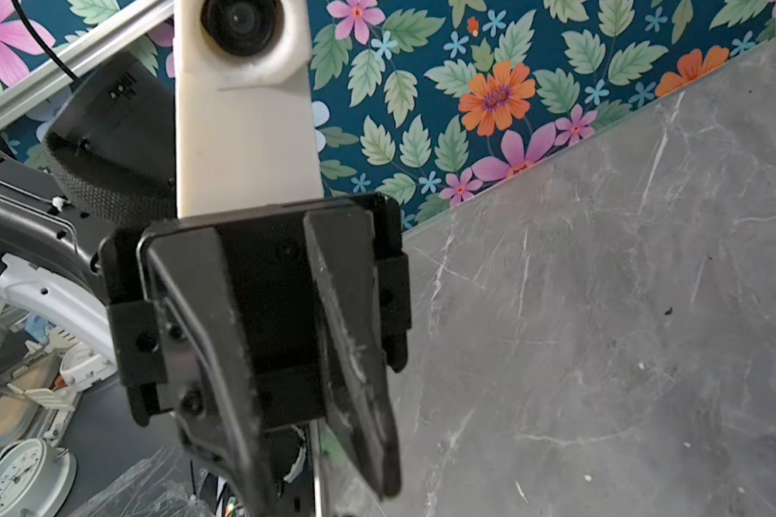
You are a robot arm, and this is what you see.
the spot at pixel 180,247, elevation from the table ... 0.37m
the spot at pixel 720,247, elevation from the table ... 0.00m
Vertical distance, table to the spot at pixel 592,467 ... 0.00m
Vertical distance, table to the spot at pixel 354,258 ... 0.34m
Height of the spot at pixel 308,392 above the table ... 0.30m
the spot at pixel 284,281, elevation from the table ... 0.33m
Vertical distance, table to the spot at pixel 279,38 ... 0.39m
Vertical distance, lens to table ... 0.43m
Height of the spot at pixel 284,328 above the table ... 0.32m
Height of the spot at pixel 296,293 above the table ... 0.33m
